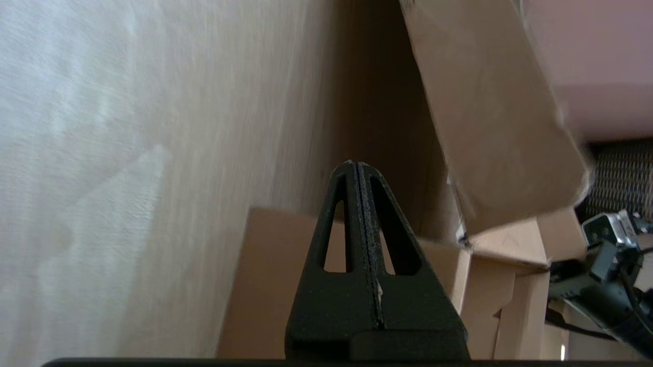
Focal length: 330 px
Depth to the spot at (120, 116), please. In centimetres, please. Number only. 16.3
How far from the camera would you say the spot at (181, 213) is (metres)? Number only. 0.192
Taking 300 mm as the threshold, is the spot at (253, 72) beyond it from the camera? No.
